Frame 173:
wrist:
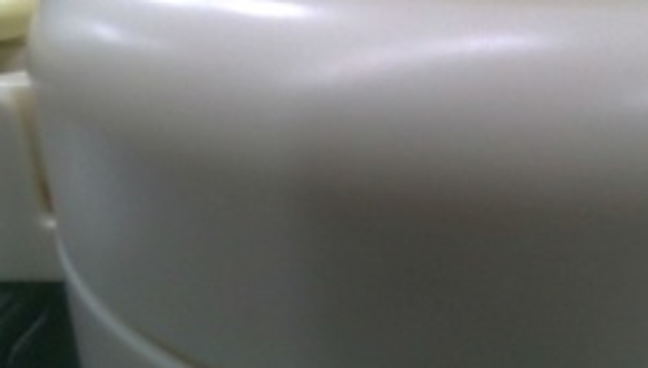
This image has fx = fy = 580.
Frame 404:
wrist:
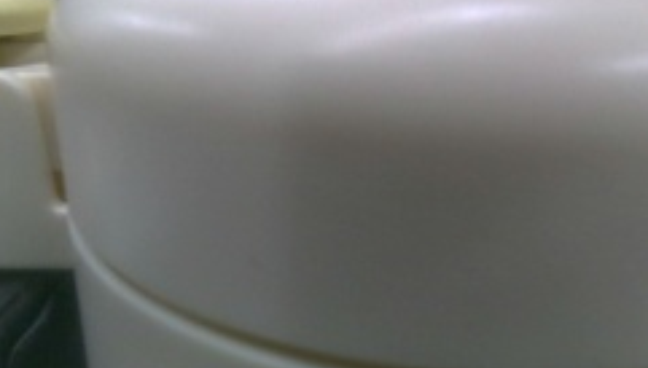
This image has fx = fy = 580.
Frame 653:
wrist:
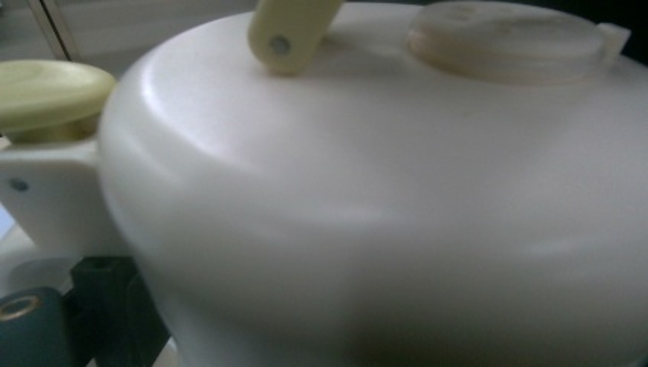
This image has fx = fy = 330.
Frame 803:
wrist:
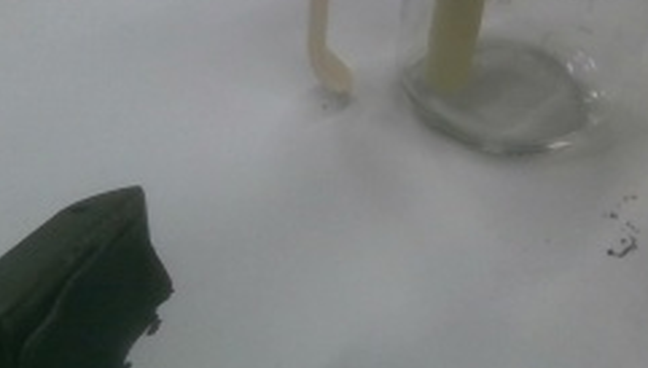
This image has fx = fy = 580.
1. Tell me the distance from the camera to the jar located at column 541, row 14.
16.7 centimeters.
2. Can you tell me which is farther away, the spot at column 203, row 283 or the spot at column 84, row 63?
The spot at column 84, row 63.
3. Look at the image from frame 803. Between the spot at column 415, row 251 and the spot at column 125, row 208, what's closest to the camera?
The spot at column 125, row 208.
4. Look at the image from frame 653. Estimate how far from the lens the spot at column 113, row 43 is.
111.4 centimeters.
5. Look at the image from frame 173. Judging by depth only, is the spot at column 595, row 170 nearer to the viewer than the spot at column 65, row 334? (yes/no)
Yes.
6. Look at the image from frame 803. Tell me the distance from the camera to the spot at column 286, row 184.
19.4 centimeters.
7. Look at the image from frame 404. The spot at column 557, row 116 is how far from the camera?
4.2 centimeters.
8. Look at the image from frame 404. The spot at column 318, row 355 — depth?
5.2 centimeters.
